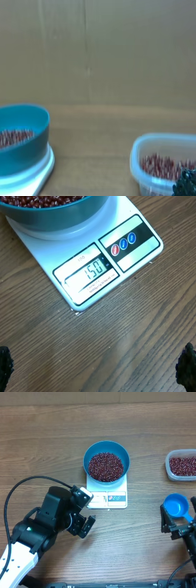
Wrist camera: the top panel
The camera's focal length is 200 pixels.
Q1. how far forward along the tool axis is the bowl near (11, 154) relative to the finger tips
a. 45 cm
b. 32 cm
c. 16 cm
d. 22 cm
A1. c

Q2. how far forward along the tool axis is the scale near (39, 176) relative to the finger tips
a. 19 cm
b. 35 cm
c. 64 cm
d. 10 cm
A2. a

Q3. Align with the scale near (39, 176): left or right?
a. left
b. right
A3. a

